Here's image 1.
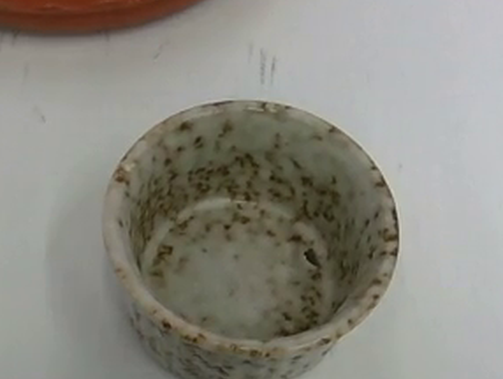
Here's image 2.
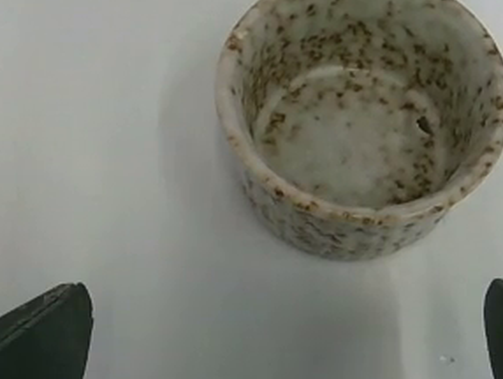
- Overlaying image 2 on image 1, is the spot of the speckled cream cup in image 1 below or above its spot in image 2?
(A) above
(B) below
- B
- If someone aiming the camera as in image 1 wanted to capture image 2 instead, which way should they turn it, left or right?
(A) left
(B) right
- A
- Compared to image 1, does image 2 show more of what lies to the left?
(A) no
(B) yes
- B
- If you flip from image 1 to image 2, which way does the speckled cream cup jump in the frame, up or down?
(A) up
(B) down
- A
